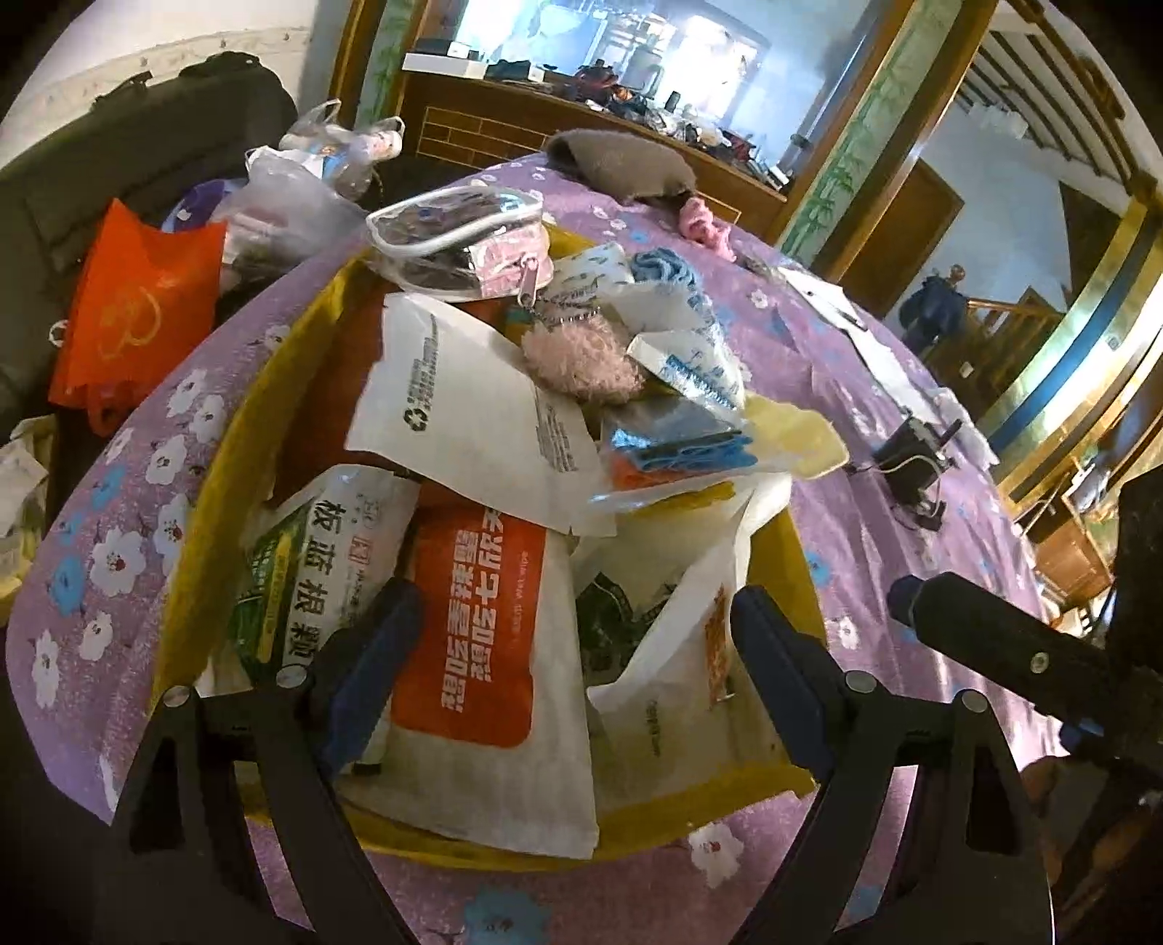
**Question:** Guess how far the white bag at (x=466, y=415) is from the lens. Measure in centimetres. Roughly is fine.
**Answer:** 11

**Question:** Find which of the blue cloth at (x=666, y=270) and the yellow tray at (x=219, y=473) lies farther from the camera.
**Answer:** blue cloth

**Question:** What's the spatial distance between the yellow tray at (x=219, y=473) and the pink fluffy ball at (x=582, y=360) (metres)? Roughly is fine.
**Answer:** 0.12

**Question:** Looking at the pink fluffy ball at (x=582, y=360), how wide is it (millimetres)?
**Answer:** 34

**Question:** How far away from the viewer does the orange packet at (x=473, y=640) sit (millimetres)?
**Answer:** 101

